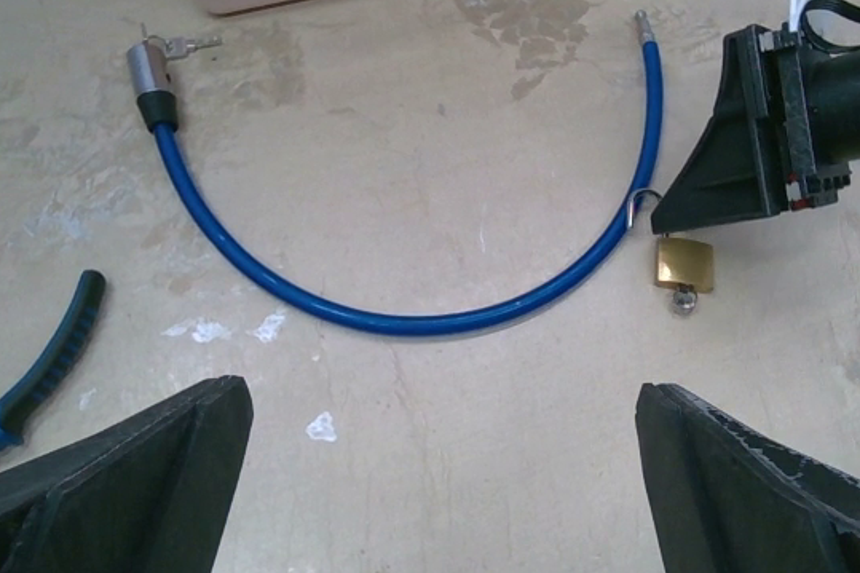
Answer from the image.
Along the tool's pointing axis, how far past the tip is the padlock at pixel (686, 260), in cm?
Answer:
The approach-axis offset between the TCP and the padlock at pixel (686, 260) is 22.3 cm.
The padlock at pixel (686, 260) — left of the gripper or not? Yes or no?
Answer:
no
